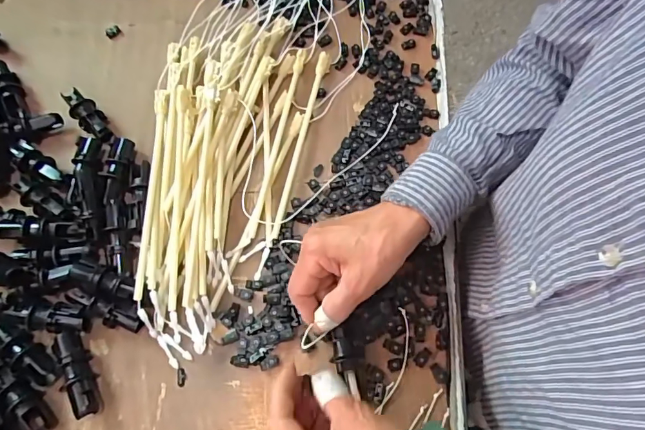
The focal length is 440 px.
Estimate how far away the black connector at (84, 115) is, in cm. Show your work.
Endpoints: (65, 94), (108, 142)
True size ≈ 6.3 cm
Size in the image = √((108 − 65)² + (142 − 94)²) = 64 px
Distance from the camera = focal length × true size ÷ size in the image = 440 × 6.3 ÷ 64 = 43.3 cm
